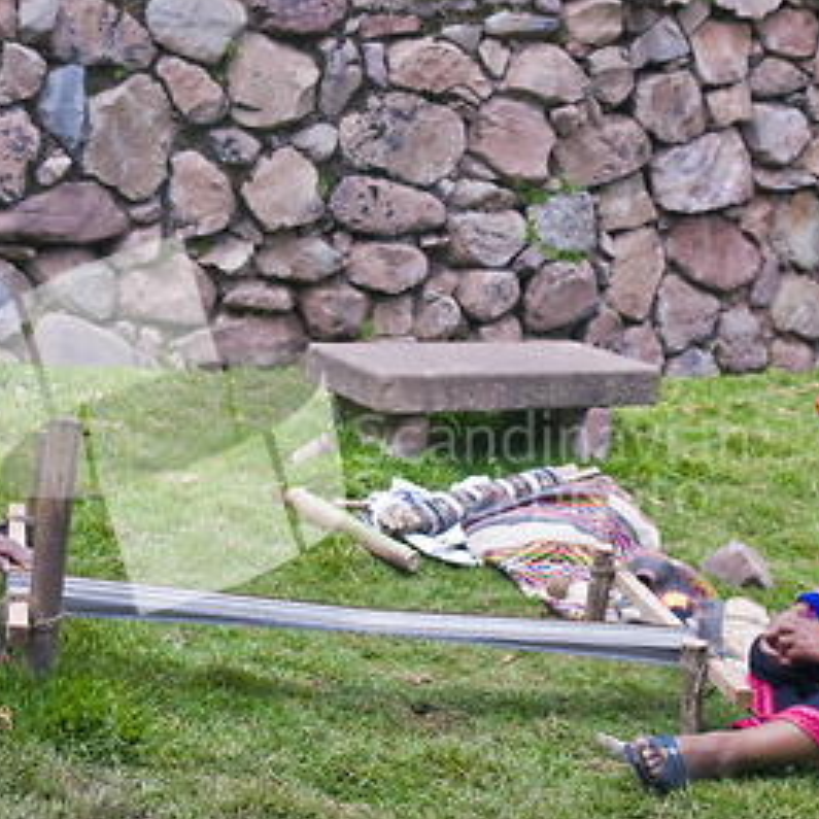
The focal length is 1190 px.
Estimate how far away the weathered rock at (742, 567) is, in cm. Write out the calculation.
Edge pixels: (709, 554), (773, 586)
Physical size ≈ 26.8 cm
Size in the image = sqrt((773 - 709)^2 + (586 - 554)^2) = 72 px
Distance from the camera = focal length * physical size / size in the image = 1190 * 26.8 / 72 = 442.9 cm
